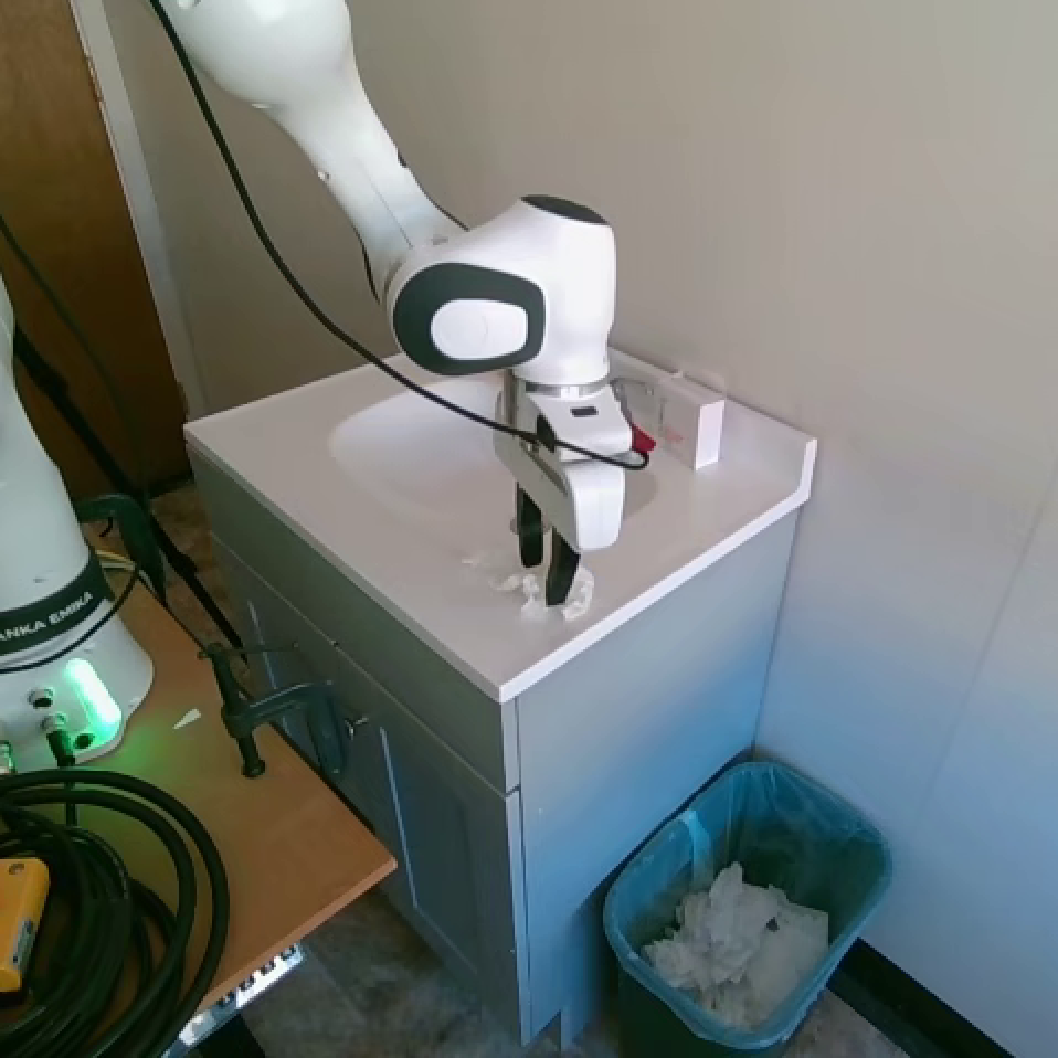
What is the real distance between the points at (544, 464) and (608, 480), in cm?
8.0
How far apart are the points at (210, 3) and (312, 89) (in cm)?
8.9
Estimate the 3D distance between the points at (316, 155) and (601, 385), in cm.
26.9
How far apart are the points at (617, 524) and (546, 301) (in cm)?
18.2
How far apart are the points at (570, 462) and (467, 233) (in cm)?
18.4
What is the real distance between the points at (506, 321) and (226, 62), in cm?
22.5
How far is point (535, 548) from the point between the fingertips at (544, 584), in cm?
3.8
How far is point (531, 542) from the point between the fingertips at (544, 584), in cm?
4.3
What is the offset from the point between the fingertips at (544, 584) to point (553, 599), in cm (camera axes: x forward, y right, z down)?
-4.1, 1.2, 1.1
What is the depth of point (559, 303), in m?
0.641
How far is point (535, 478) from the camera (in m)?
0.747
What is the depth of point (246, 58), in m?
0.499
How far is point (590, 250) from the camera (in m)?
0.631
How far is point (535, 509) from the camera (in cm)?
81.3
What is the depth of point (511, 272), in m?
0.615
